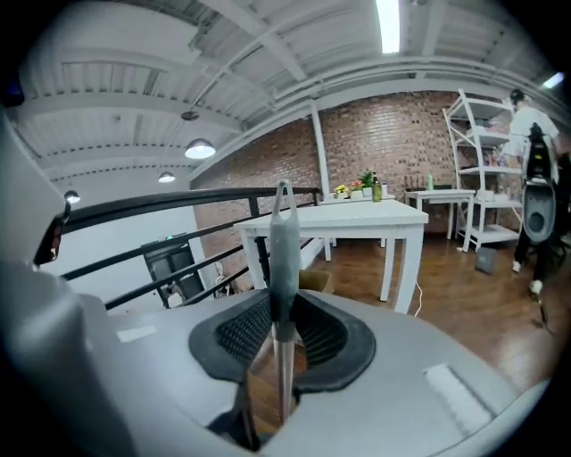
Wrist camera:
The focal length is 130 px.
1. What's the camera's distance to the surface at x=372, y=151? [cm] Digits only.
151.4
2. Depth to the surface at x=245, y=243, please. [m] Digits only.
0.672
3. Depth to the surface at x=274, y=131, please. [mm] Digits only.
2261
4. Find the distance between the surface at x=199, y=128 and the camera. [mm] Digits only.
2338
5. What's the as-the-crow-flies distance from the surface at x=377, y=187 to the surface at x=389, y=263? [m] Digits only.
0.459
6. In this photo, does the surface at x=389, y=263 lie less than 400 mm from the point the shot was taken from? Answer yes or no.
No.
